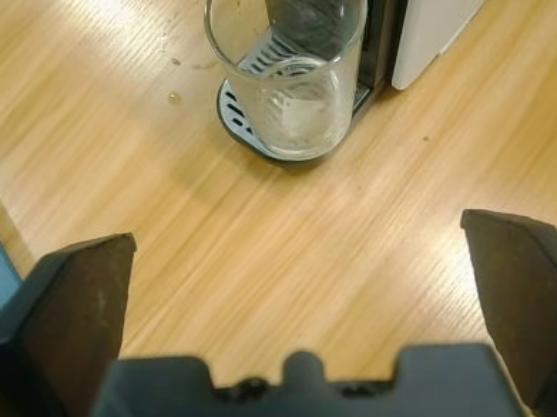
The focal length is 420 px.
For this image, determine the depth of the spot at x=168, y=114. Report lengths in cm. 31.8 centimetres
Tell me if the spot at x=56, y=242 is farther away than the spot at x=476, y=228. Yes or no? Yes
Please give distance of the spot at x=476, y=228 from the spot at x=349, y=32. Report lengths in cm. 16.2 centimetres
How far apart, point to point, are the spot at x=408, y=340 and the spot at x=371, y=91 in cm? 15.8 centimetres
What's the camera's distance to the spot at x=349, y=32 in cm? 23.8 centimetres
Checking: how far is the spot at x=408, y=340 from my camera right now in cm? 24.5 centimetres
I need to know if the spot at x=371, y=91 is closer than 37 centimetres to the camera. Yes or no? Yes
